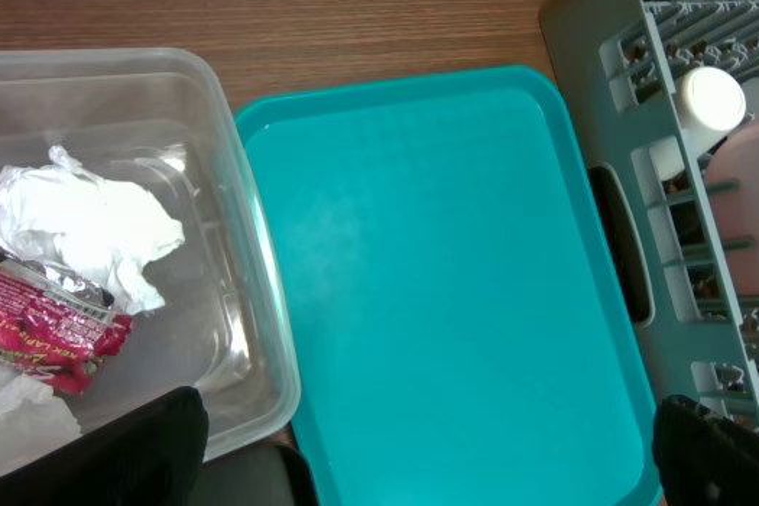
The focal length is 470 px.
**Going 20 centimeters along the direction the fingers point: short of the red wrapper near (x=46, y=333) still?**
No.

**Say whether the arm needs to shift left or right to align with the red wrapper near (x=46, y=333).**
left

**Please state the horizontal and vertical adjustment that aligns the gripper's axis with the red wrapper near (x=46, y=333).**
Left 19.1 centimeters, then down 6.7 centimeters.

